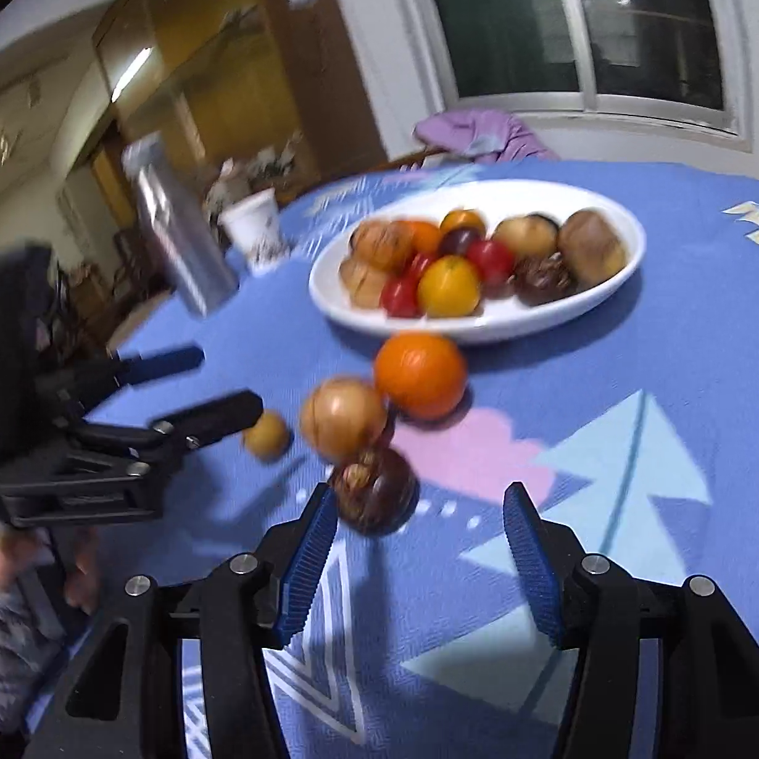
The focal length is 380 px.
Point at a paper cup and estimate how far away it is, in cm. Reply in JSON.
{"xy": [250, 223], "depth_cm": 35.9}
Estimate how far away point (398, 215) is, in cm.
35.0
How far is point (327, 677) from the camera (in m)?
0.117
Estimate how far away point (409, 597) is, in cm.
13.8
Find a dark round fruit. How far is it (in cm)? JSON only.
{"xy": [376, 485], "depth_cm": 15.3}
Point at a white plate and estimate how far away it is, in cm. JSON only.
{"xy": [500, 200], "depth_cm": 33.7}
